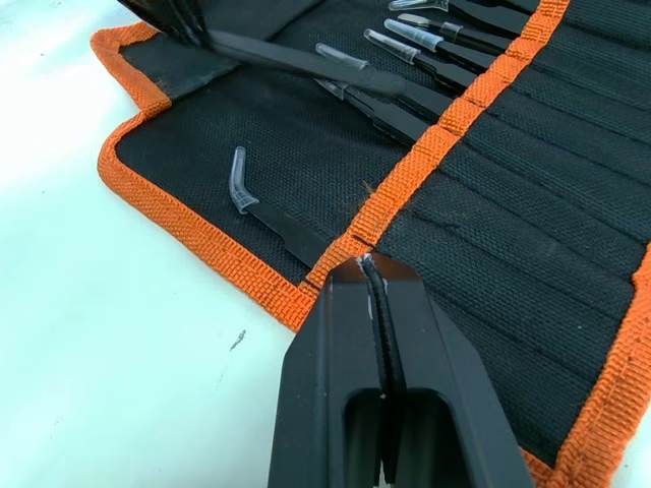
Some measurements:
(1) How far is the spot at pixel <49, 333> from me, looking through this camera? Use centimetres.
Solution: about 11.3 centimetres
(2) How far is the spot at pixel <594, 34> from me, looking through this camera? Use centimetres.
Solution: about 14.0 centimetres
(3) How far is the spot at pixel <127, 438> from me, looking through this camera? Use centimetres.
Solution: about 9.8 centimetres
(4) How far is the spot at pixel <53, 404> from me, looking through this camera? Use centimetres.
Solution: about 10.4 centimetres
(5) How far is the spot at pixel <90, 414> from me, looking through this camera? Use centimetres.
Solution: about 10.2 centimetres
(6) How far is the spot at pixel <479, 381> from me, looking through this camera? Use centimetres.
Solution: about 6.1 centimetres
